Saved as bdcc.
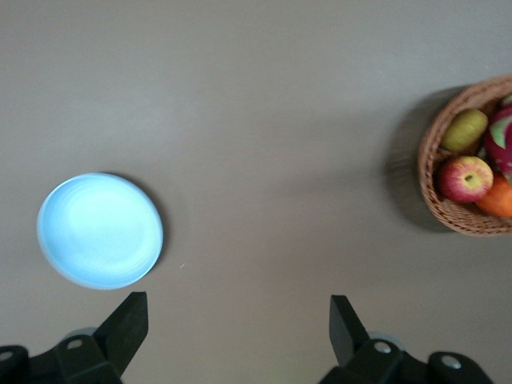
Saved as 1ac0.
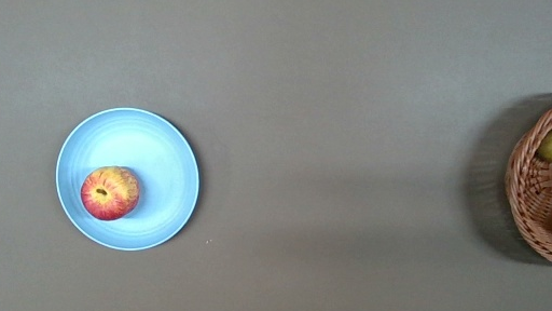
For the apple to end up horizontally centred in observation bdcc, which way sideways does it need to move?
left

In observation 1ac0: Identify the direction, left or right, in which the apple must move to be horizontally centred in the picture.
right

